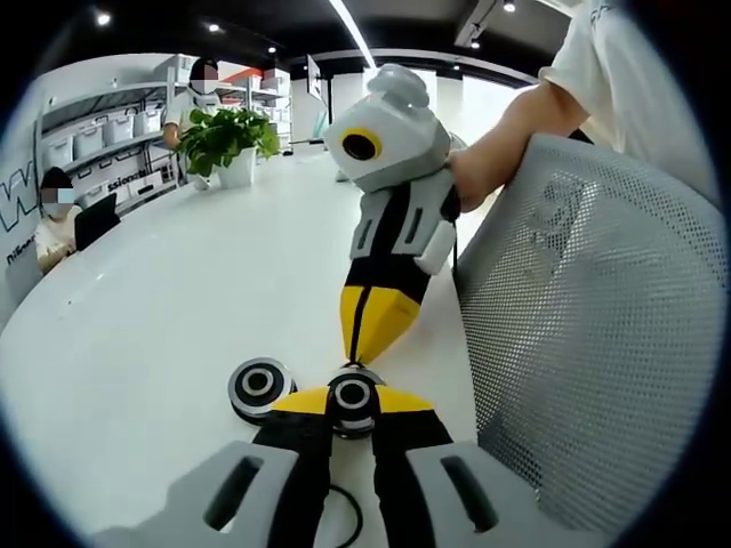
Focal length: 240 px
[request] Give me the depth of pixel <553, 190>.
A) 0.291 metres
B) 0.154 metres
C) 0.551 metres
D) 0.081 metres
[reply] B
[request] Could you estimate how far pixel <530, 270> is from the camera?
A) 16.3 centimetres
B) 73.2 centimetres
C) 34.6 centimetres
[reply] A
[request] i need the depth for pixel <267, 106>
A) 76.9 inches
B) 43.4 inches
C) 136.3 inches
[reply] C
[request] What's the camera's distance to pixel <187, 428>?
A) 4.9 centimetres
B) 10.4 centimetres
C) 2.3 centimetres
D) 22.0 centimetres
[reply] B
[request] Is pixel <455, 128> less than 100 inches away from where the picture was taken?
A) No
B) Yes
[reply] A
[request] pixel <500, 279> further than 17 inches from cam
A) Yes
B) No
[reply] B
